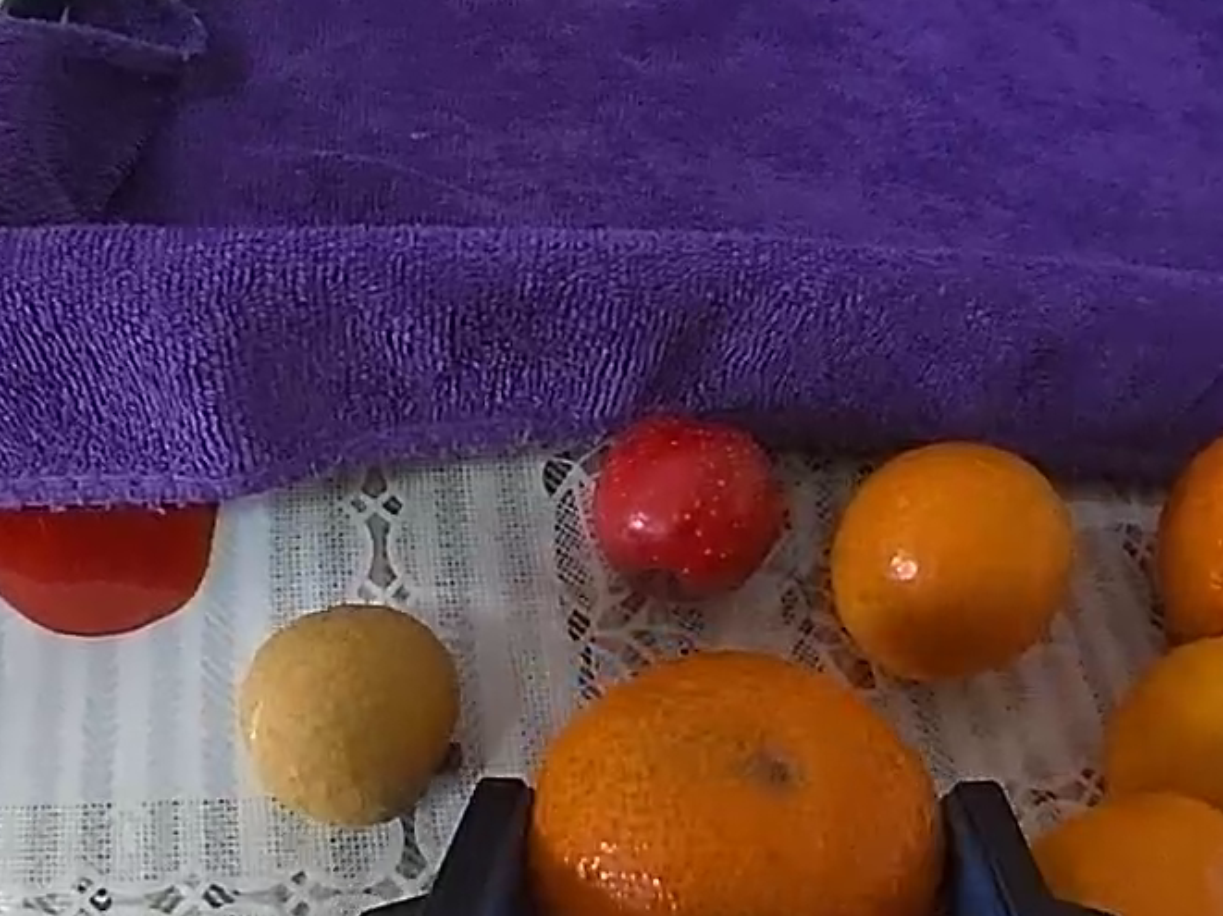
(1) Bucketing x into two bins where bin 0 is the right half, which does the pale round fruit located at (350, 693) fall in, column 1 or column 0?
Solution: column 1
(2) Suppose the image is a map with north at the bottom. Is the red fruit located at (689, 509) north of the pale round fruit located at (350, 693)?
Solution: no
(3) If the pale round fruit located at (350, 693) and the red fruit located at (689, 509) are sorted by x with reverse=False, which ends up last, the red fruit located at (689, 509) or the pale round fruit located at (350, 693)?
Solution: the red fruit
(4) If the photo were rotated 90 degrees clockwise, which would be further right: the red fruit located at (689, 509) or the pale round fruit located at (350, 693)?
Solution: the red fruit
